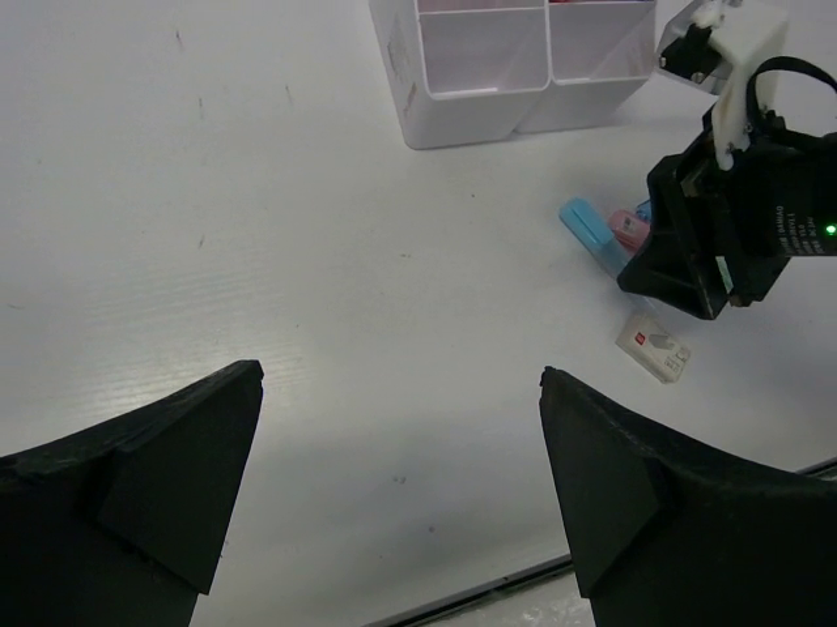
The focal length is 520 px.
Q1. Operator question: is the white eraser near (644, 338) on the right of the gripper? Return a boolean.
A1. true

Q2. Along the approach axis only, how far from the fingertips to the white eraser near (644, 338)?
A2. about 16.3 cm

